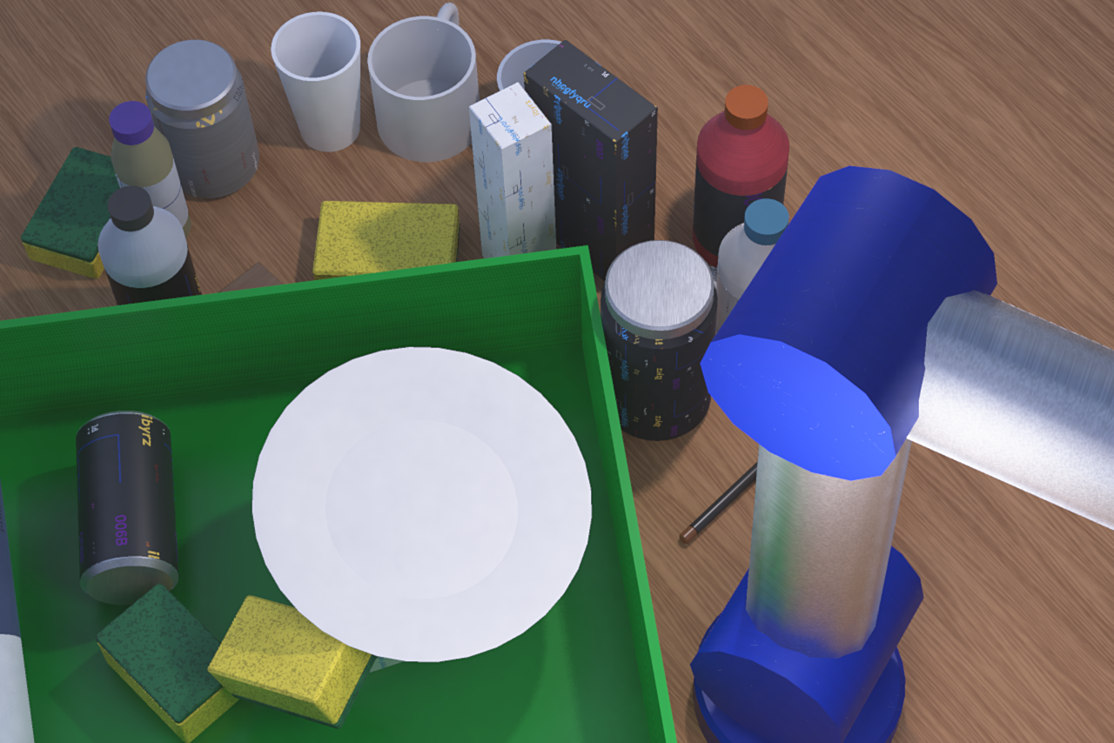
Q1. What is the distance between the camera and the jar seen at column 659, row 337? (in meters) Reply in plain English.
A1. The camera is separated from the jar seen at column 659, row 337 by 1.48 m.

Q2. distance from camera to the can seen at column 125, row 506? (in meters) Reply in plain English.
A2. Looking through the camera, the can seen at column 125, row 506 is about 1.50 m away.

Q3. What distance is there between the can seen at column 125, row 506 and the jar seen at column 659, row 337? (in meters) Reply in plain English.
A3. Straight-line distance, the can seen at column 125, row 506 to the jar seen at column 659, row 337: 0.38 m.

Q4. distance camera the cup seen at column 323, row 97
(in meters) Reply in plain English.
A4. Along the camera's viewing axis, the cup seen at column 323, row 97 is 1.67 m out.

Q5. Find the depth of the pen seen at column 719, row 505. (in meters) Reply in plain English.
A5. The camera sees the pen seen at column 719, row 505 at a depth of 1.56 m.

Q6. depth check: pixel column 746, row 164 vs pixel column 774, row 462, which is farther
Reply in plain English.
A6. When pixel column 746, row 164 and pixel column 774, row 462 are compared by camera distance, the farther is pixel column 746, row 164.

